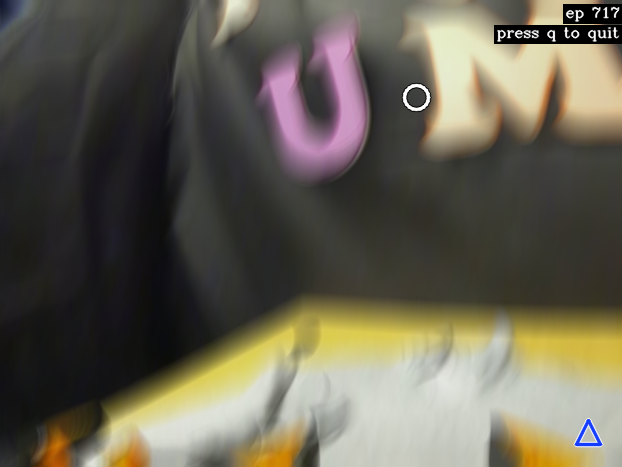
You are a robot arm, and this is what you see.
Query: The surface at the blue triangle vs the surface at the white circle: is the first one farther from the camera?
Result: no
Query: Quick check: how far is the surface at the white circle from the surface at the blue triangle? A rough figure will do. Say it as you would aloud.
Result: sixty centimetres
